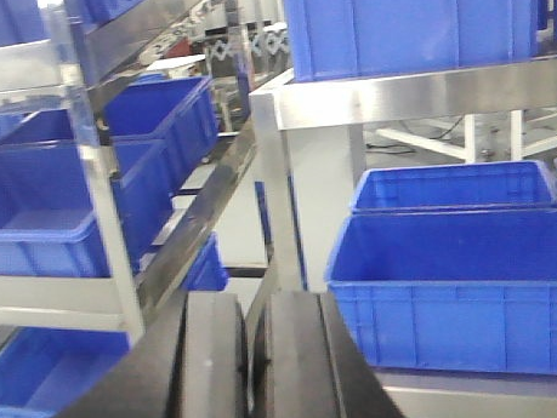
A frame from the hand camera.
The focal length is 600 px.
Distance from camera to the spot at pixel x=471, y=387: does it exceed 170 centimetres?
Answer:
no
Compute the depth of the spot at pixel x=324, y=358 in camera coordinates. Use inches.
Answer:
3.6 inches
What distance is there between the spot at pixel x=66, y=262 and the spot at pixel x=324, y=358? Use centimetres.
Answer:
101.6 centimetres
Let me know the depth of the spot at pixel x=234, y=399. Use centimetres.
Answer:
8.5 centimetres
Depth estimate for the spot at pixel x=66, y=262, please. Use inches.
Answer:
40.6 inches
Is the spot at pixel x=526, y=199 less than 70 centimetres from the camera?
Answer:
no
